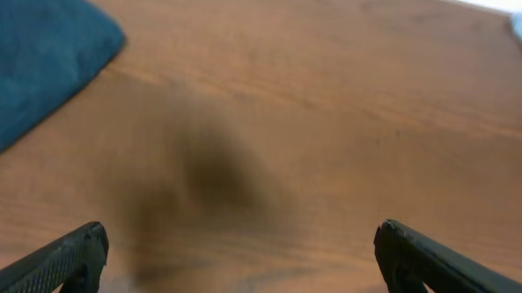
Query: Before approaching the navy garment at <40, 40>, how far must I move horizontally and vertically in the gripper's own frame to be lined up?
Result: 19.8 cm left / 3.3 cm up.
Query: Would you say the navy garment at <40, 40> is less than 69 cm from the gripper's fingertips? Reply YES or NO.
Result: YES.
